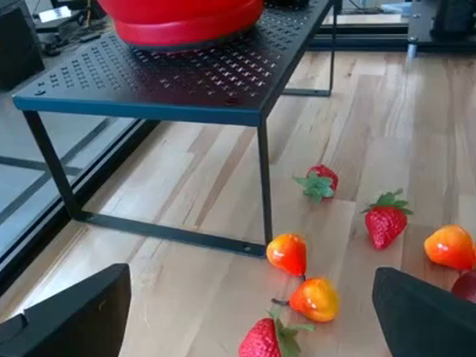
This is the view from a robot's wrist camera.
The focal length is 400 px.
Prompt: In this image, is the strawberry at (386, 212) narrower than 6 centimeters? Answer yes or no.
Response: Yes.

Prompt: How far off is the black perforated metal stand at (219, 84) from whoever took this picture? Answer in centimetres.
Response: 28.9 centimeters.

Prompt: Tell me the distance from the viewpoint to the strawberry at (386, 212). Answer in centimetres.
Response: 32.4 centimeters.

